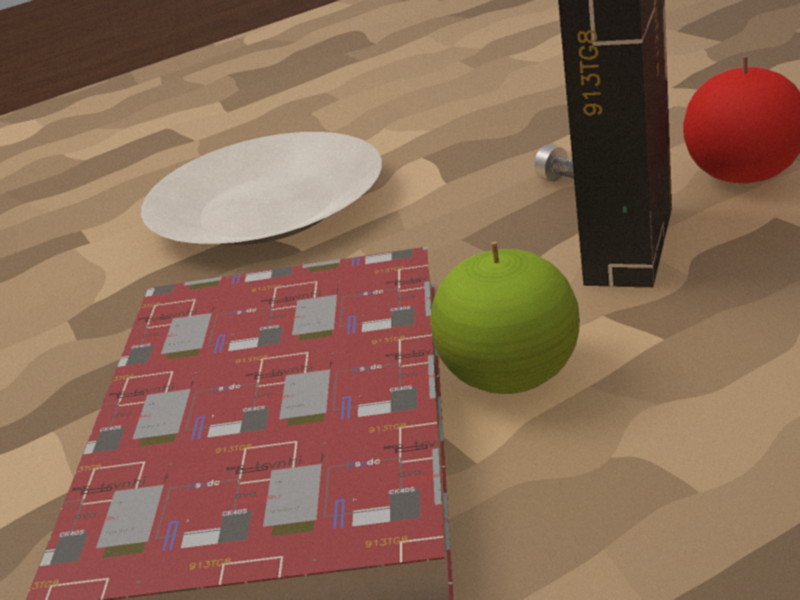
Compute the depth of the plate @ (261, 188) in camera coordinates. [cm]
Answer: 74.9 centimeters
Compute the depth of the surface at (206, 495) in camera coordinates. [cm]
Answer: 43.8 centimeters
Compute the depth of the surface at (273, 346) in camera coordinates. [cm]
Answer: 52.7 centimeters
